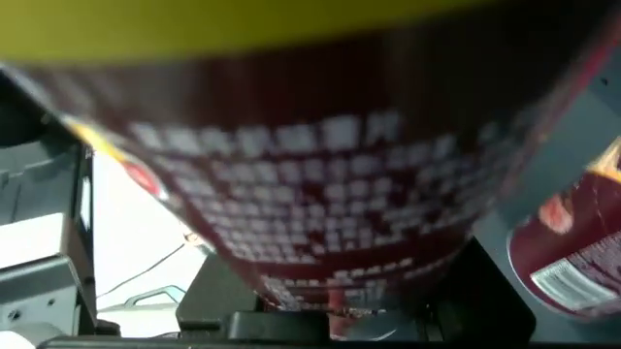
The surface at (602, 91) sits 11.2 in from the camera.
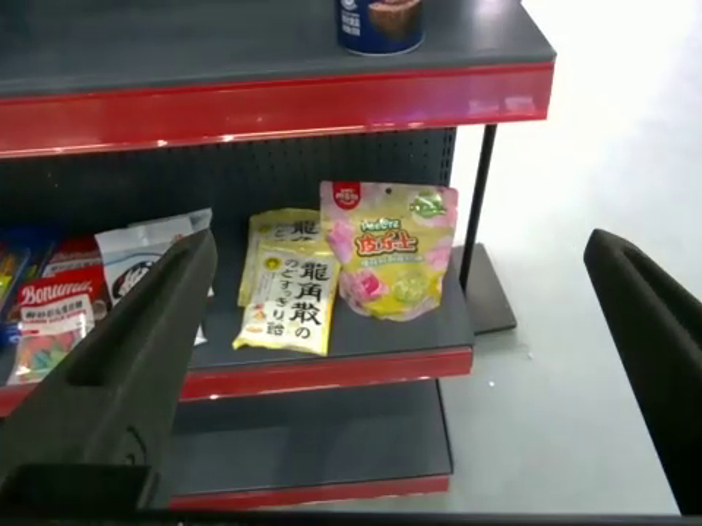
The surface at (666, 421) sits 3.6 in from the camera.
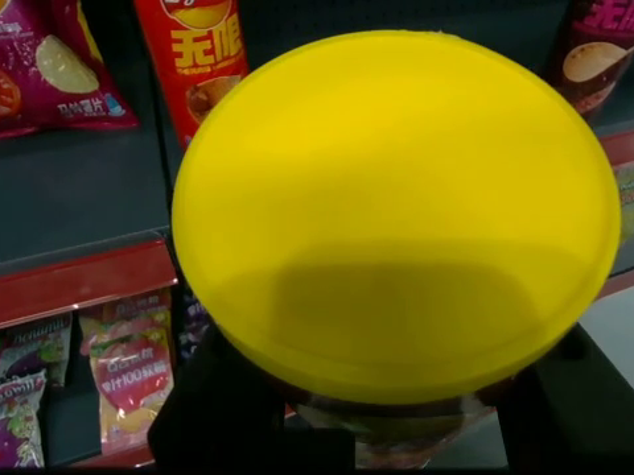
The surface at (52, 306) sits 13.3 in from the camera.
